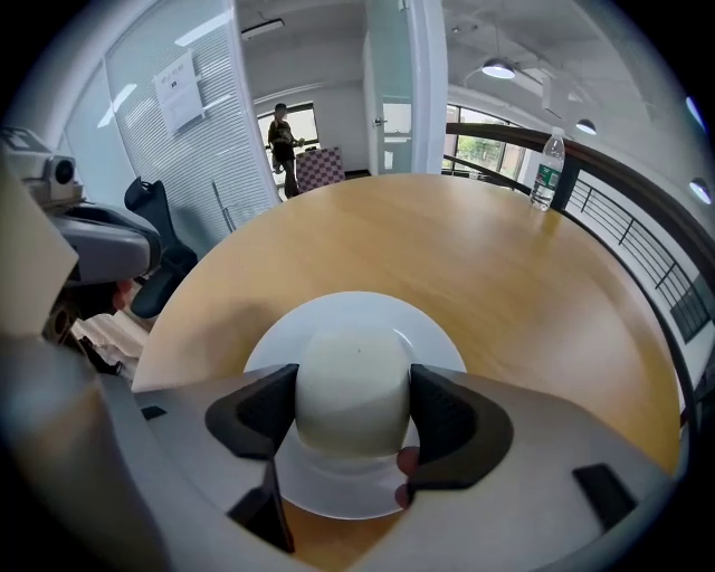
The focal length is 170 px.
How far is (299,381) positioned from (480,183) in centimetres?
65.9

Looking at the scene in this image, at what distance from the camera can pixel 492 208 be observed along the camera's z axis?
286mm

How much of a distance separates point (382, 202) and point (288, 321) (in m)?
0.29

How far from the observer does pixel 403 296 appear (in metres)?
0.15

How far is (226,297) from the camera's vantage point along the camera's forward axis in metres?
0.18

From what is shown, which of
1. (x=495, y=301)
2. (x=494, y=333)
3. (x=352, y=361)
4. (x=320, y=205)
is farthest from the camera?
(x=320, y=205)

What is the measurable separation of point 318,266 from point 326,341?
0.12 m

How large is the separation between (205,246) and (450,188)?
5.549 feet

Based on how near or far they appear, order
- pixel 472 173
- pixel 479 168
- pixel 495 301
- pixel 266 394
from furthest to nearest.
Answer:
pixel 472 173 → pixel 479 168 → pixel 495 301 → pixel 266 394

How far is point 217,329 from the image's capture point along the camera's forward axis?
0.15 meters

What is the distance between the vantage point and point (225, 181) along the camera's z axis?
0.82 metres

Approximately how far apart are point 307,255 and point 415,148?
1.02 m

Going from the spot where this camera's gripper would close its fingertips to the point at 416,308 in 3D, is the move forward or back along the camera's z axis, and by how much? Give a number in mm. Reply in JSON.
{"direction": "forward", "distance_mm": 27}

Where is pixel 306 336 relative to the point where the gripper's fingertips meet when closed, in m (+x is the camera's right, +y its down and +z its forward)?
(-0.032, -0.011, 0.020)

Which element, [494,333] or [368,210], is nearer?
[494,333]

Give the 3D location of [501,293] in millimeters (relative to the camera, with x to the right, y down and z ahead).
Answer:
(149, 11, 143)

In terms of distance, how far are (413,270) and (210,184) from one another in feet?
4.45

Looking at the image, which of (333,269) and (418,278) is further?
(333,269)

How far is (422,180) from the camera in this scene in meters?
0.44

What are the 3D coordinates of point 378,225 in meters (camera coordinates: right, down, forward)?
(0.034, -0.090, 0.254)

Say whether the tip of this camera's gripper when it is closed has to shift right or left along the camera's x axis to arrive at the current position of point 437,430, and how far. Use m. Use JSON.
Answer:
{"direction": "right", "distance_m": 0.042}

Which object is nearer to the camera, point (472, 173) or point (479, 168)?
point (479, 168)

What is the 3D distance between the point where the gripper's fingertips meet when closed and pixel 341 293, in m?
0.06

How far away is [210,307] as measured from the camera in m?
0.17

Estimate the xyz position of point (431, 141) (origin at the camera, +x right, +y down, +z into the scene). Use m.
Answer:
(0.426, -0.803, 0.744)

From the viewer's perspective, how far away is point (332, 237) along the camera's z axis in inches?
9.46

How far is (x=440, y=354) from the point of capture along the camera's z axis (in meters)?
0.10
